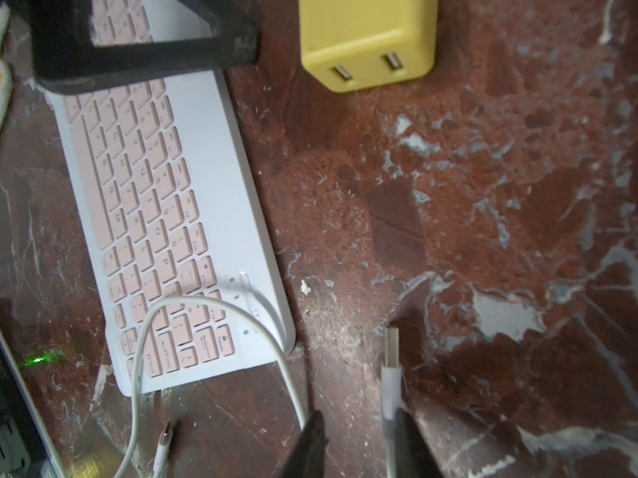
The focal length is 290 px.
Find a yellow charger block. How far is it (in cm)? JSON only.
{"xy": [368, 41], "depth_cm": 8.4}
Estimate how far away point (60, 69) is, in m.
0.100
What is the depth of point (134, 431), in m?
0.189
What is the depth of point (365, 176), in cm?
11.2
